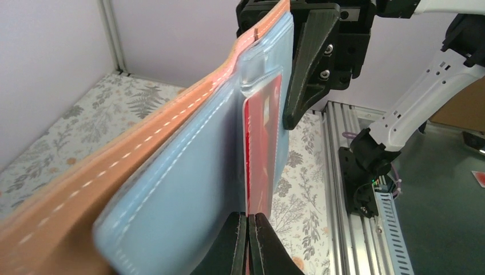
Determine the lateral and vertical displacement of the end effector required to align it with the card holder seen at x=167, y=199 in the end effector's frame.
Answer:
2.2 centimeters to the left, 2.9 centimeters up
